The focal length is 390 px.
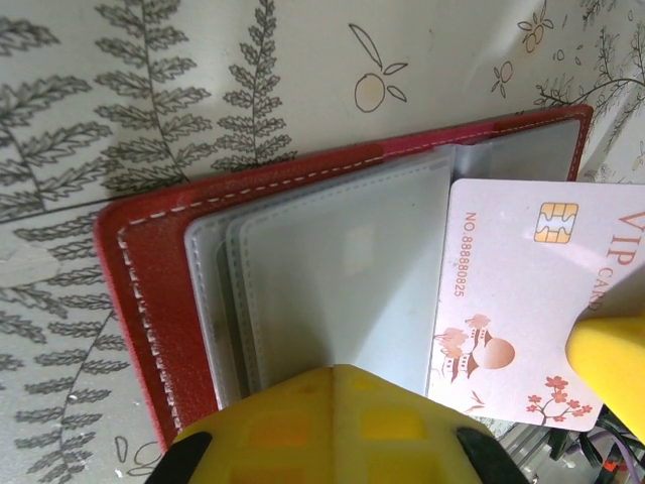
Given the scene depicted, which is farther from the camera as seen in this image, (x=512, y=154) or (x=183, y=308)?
(x=512, y=154)

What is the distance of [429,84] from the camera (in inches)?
3.64

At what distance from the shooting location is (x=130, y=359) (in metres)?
0.070

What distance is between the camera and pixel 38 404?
63 mm

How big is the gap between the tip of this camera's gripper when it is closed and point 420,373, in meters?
0.040

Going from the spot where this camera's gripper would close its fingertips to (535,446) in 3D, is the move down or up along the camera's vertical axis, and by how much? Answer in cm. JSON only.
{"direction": "down", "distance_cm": 13.0}

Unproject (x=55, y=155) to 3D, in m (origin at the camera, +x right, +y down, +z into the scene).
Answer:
(-0.037, -0.012, 0.053)

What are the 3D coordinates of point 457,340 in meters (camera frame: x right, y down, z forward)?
(0.040, 0.030, 0.119)

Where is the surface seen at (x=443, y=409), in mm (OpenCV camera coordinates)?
(21, 29, 68)

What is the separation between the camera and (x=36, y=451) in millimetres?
66

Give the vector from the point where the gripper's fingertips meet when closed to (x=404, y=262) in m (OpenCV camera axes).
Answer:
(0.018, -0.029, 0.004)

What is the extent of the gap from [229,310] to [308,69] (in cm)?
4.6

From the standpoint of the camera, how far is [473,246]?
0.349ft

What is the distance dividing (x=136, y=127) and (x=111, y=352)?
38 millimetres

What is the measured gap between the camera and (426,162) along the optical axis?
0.091 m

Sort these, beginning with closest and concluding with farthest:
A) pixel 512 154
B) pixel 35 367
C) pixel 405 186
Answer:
1. pixel 35 367
2. pixel 405 186
3. pixel 512 154

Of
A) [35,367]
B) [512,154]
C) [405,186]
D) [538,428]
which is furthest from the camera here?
[538,428]

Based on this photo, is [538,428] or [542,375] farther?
[538,428]

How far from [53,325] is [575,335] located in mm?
123

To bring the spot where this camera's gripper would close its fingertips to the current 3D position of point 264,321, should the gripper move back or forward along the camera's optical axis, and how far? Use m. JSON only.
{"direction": "back", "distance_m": 0.018}

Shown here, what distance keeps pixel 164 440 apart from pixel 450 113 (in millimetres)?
99

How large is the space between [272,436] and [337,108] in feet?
0.204

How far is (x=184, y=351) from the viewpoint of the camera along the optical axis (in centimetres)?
7.0

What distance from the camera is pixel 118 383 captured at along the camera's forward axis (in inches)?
2.77

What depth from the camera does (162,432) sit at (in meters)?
0.075

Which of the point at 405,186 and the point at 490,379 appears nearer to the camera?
the point at 405,186
